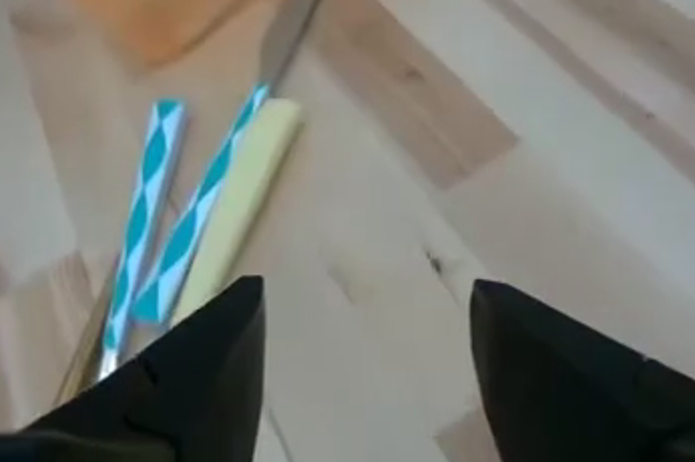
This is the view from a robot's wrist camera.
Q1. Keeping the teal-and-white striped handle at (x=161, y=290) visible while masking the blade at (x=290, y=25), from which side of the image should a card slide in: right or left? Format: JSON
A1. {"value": "right"}

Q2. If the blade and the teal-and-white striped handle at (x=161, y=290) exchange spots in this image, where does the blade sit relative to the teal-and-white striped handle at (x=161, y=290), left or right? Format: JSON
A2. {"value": "left"}

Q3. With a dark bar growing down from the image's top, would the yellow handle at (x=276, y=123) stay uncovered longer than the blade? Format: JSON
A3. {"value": "yes"}

